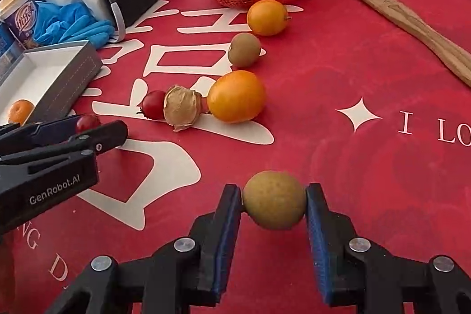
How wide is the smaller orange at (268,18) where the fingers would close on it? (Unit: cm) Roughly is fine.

4 cm

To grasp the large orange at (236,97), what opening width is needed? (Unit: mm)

37 mm

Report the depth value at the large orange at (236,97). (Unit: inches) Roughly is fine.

7 in

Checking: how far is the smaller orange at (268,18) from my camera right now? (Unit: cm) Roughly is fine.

22 cm

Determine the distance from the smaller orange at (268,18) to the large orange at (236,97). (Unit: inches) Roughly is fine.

4 in

